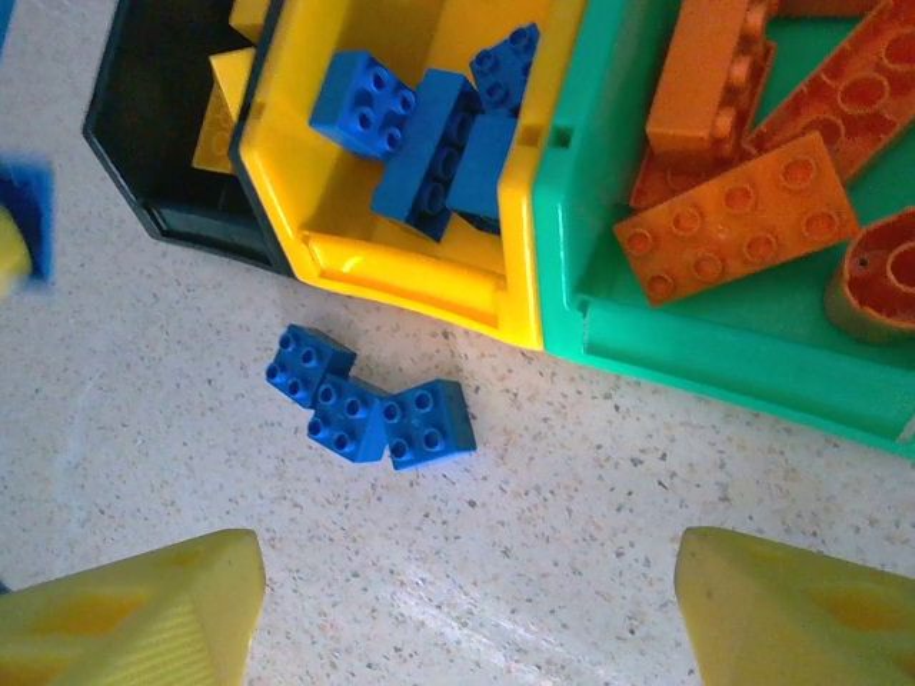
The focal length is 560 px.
> Which half of the picture would contain the part of the black container at (153, 85), left or right, after a flip that keeps the top and bottom edges where they are? Answer in JSON.
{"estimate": "right"}
> Is more or less of the green container at (754, 343) found on the photo's right half than on its left half? Answer in JSON.
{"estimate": "more"}
